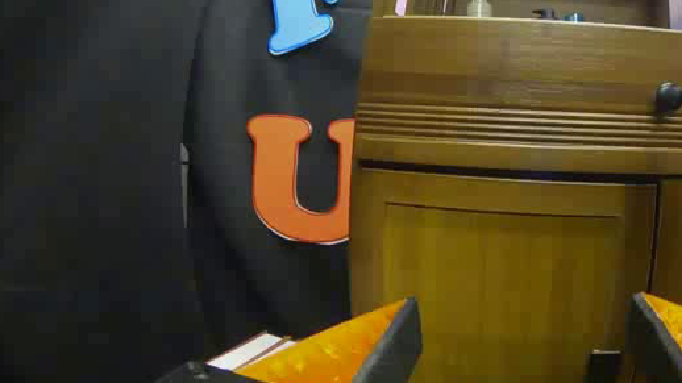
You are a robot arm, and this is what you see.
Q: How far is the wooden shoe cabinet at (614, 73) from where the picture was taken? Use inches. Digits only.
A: 10.5
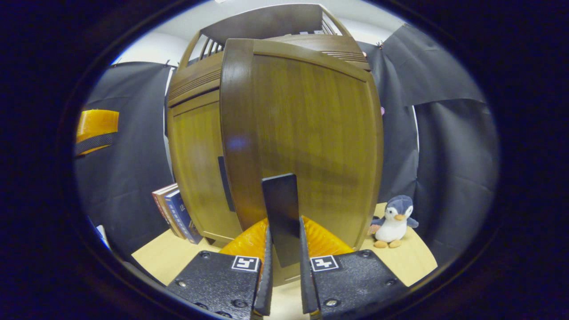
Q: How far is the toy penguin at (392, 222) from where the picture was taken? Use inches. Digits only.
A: 13.2
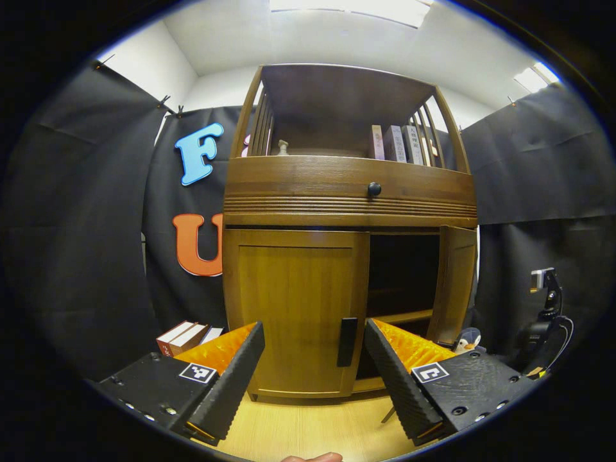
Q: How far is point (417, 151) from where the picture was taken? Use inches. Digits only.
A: 22.3
